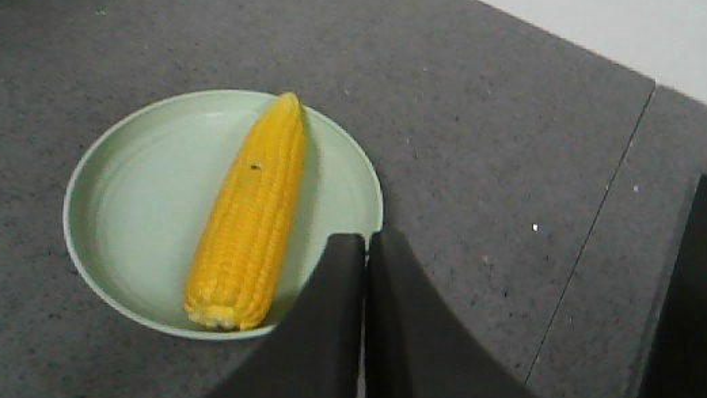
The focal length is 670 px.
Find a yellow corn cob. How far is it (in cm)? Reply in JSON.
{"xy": [235, 272], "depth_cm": 36.6}
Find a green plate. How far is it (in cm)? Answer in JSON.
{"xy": [144, 186], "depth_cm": 44.5}
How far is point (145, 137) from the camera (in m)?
0.464
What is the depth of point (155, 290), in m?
0.395
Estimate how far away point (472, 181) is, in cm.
50.8
